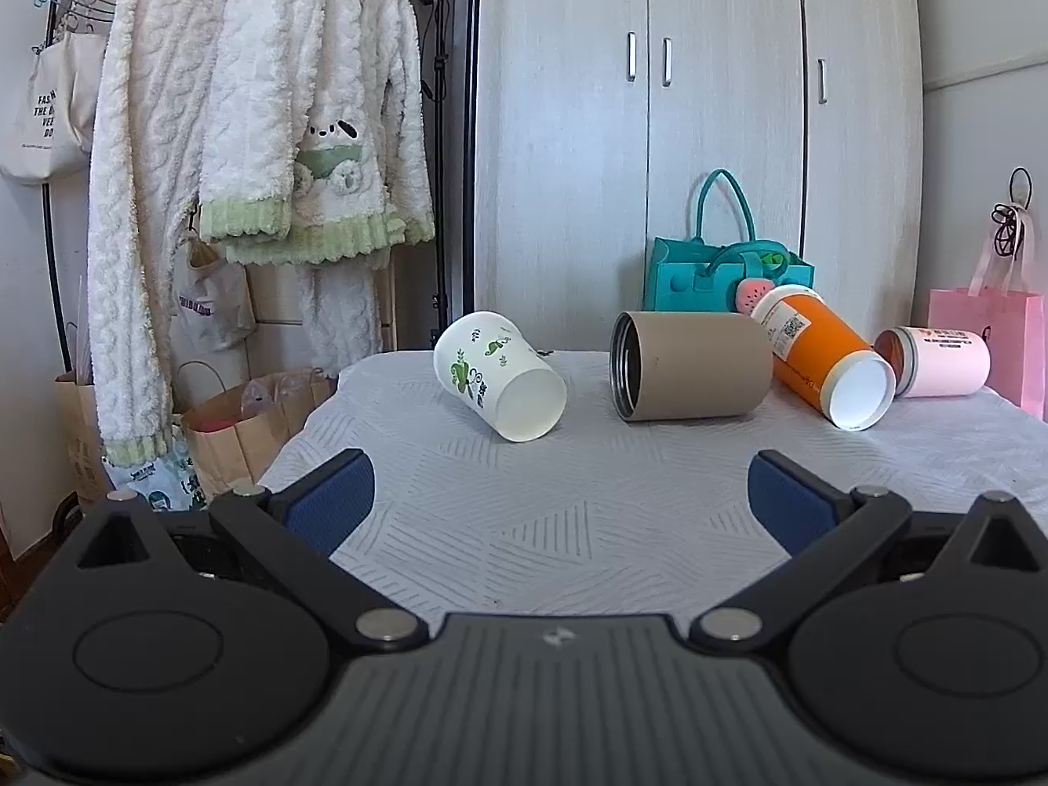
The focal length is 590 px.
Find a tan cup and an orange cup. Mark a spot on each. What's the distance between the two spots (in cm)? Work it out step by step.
Tan cup: pixel (675, 366), depth ≈ 36.8 cm
Orange cup: pixel (824, 359), depth ≈ 38.8 cm
Difference in the image plane ≈ 11.6 cm
Depth difference = 38.8 - 36.8 = 2.0 cm
Total distance = √(difference in the image plane² + depth difference²) = √(11.6² + 2.0²) = 11.8 cm
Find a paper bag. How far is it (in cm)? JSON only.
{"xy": [235, 451], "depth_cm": 88.0}
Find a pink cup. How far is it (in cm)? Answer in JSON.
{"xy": [933, 362], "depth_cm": 41.7}
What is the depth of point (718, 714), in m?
0.043
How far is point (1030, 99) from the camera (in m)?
0.780
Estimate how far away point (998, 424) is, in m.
0.372
